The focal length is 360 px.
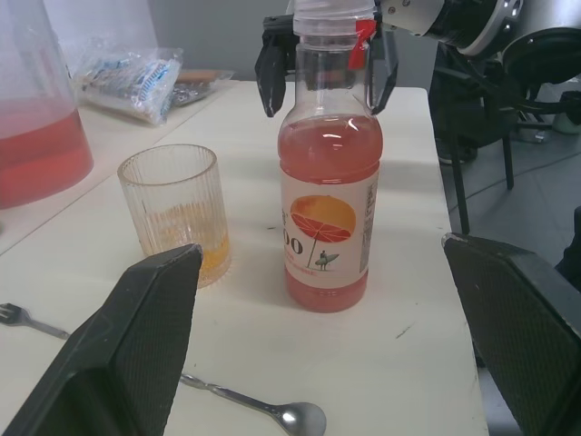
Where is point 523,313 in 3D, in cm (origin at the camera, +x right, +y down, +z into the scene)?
(4.4, 1.8, 6.7)

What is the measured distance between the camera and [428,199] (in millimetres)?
370

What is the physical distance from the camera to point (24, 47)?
0.346 meters

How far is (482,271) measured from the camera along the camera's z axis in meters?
0.081

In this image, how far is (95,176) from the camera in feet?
1.453

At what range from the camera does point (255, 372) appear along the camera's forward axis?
21.7 centimetres

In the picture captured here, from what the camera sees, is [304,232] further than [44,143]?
No

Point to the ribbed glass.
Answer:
(177, 212)

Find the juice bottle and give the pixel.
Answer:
(329, 213)

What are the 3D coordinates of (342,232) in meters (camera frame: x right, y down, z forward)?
(0.032, 0.008, 0.219)

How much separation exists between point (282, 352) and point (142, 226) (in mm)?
130

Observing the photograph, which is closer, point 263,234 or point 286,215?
point 286,215

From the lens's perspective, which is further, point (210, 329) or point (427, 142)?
point (427, 142)

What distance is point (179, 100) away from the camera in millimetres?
629

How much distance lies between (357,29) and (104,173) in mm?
385

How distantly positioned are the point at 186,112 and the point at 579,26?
21.10 inches

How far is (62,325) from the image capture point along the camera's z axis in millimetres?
253

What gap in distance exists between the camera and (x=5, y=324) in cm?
25.3
